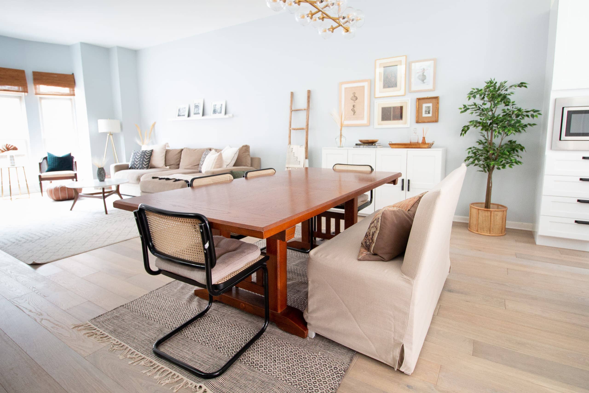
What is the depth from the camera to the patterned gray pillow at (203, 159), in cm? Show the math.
Edge pixels: (210, 148), (199, 171)
True size parallel to the image plane: about 43.0 cm
Size in the image = sqrt((210 - 199)^2 + (171 - 148)^2) = 25 px
Focal length: about 320 px
Depth = focal length * true size / size in the image = 320 * 43.0 / 25 = 550.4 cm
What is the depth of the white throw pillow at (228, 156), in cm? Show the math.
Edge pixels: (228, 145), (228, 167)
True size parallel to the image plane: about 32.8 cm
Size in the image = 167 - 145 = 22 px
Depth = focal length * true size / size in the image = 320 * 32.8 / 22 = 477.1 cm
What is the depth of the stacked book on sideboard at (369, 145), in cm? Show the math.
Edge pixels: (353, 146), (382, 146)
True size parallel to the image plane: about 35.1 cm
Size in the image = 382 - 353 = 29 px
Depth = focal length * true size / size in the image = 320 * 35.1 / 29 = 387.3 cm
